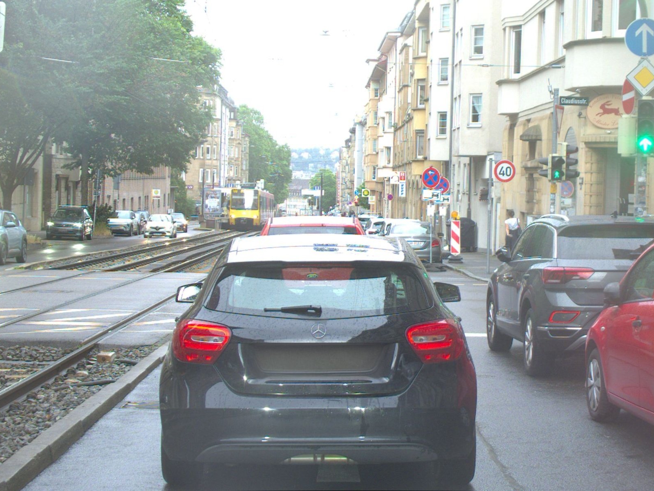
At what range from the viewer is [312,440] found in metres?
7.30

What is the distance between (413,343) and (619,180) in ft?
91.2

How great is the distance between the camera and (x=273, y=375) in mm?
7324

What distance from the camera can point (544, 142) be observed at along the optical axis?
140ft

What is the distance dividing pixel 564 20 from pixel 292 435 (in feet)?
115

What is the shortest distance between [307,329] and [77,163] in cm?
7379

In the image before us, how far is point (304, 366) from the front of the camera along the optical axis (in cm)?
732

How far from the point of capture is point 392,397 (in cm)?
731

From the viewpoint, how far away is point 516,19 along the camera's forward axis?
47.8 m

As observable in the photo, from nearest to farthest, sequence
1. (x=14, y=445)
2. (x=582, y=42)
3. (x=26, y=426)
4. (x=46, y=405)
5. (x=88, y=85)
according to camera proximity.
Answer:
(x=14, y=445) < (x=26, y=426) < (x=46, y=405) < (x=582, y=42) < (x=88, y=85)

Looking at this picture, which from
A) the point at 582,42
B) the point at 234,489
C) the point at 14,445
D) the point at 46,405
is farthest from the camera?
the point at 582,42

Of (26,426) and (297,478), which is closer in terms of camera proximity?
(297,478)

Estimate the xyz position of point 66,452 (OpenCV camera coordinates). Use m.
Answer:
(-1.66, 1.31, 8.92)

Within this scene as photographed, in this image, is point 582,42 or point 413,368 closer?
point 413,368

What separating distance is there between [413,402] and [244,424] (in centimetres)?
89

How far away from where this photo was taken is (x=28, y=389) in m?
13.3

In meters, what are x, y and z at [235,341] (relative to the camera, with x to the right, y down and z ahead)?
(-0.48, 0.50, 7.39)

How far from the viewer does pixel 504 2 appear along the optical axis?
181 feet

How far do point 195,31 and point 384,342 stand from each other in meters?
71.8

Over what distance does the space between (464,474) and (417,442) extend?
12.7 inches

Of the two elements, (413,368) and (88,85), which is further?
(88,85)

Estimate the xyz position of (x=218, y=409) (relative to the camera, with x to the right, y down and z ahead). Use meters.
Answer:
(-0.57, 0.85, 7.36)

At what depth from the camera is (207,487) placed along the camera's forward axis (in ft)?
25.2
